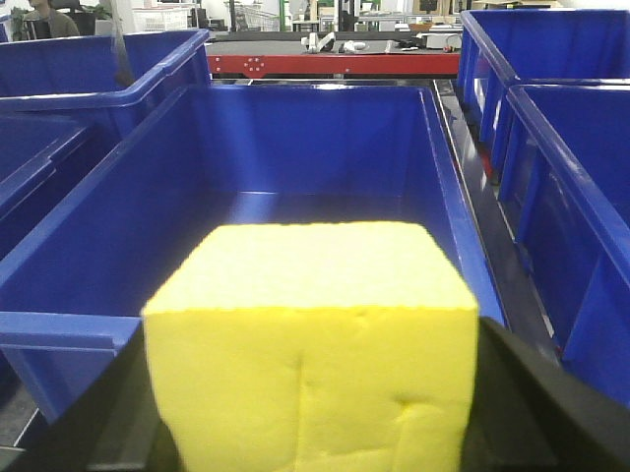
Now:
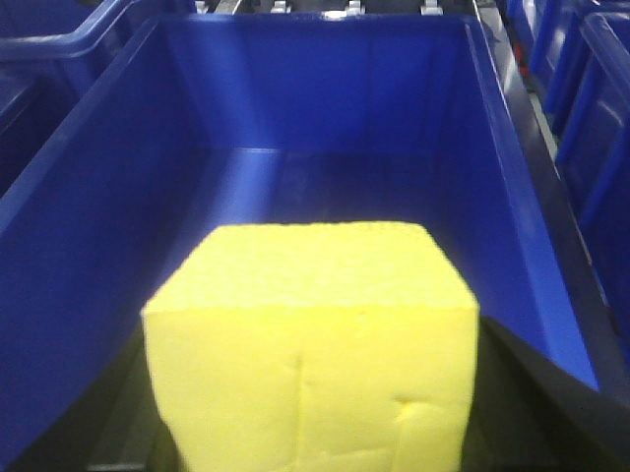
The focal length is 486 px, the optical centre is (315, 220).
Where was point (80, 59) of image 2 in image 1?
[127, 109]
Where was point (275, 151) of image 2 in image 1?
[273, 194]
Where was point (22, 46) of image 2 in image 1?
[85, 99]
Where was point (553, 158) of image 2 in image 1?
[498, 200]
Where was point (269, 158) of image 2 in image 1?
[267, 200]
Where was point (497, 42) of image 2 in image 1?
[454, 119]
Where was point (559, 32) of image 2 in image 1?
[498, 107]
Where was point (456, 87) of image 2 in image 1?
[415, 138]
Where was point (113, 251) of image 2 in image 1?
[143, 250]
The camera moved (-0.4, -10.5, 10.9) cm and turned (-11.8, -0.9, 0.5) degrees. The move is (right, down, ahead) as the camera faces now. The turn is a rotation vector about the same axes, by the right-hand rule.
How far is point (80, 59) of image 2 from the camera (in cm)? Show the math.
In image 1: (127, 109)
Lens distortion: small
Corrected for the turn = (127, 109) rotated by (11.8, 0.9, -0.5) degrees = (121, 0)
Disparity in y = 0 - 59 = -59 px
Pixels from centre = 0 - 220 = -220 px
Depth = (focal length × move down - pixels from centre × move ahead) / disparity = (486 × (-10.5) - (-220) × 10.9) / (-59) = (-5103 - (-2398)) / (-59) = -2705 / (-59) = 45.8 cm
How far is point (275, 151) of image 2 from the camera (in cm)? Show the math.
In image 1: (273, 194)
Lens distortion: small
Corrected for the turn = (273, 194) rotated by (11.8, 0.9, -0.5) degrees = (279, 91)
Disparity in y = 91 - 151 = -60 px
Pixels from centre = 91 - 220 = -129 px
Depth = (focal length × move down - pixels from centre × move ahead) / disparity = (486 × (-10.5) - (-129) × 10.9) / (-60) = (-5103 - (-1406.1)) / (-60) = -3696.9 / (-60) = 61.6 cm
